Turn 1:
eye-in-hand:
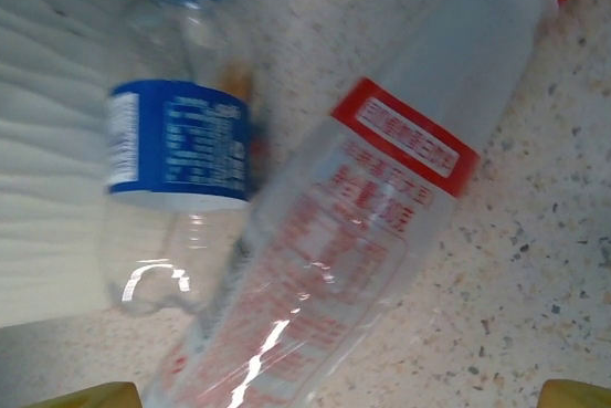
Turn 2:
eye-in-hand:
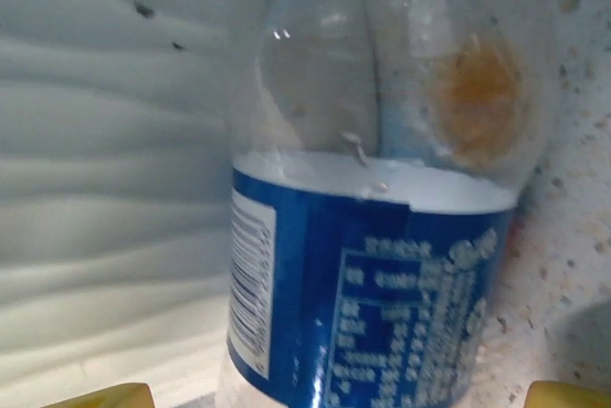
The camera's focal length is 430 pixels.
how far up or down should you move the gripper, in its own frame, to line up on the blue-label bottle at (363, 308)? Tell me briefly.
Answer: Offset is 3.3 cm up.
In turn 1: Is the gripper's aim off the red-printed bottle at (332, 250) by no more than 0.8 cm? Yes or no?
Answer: No
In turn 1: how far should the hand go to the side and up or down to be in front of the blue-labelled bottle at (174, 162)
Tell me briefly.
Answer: Shift it 6.0 cm left and 2.9 cm up.
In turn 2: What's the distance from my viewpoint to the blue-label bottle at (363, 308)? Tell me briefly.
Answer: Around 6.9 cm.
